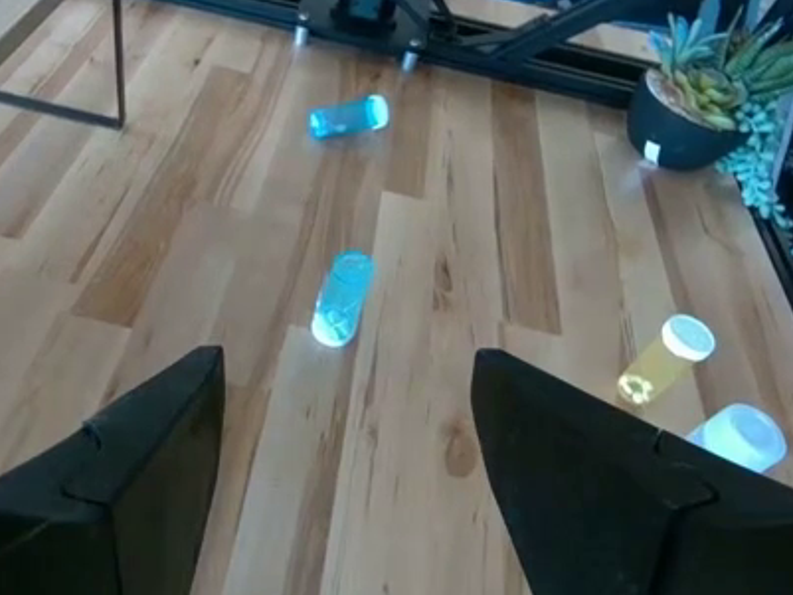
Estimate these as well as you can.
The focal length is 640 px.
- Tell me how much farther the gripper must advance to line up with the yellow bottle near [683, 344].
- 0.218 metres
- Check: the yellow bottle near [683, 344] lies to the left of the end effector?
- Nope
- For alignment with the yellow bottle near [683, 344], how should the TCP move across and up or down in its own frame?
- Right: 0.198 metres, then down: 0.103 metres
